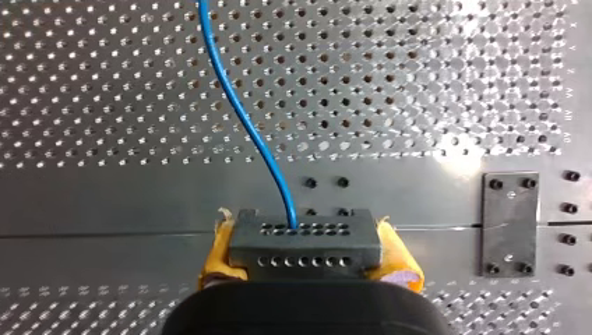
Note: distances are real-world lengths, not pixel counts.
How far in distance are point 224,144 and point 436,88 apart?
0.203 meters

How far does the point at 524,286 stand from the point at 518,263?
1.07 inches

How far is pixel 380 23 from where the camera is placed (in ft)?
1.245

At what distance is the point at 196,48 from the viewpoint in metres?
0.385

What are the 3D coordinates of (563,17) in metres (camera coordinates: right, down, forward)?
(0.237, -0.145, 0.375)

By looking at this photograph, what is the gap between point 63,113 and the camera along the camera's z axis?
395 mm

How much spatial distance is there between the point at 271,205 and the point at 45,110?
0.231 meters

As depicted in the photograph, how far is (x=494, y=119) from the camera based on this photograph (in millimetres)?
387

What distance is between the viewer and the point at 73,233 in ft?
1.343

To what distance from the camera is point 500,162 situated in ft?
1.286

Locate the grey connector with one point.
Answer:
(305, 232)

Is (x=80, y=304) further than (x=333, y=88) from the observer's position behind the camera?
Yes

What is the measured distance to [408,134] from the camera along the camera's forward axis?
391 mm

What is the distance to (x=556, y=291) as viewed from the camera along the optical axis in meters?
0.405

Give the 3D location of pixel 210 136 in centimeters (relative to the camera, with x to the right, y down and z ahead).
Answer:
(-8.2, -4.1, 39.5)

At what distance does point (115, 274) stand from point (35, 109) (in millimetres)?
173

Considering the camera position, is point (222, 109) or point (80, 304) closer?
point (222, 109)
